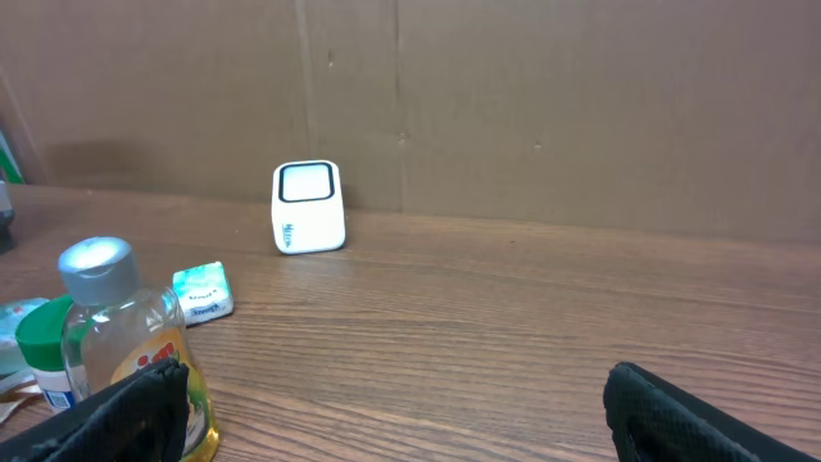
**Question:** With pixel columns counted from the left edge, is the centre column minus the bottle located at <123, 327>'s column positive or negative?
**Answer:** Positive

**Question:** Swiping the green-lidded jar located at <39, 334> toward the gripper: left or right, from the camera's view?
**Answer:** Right

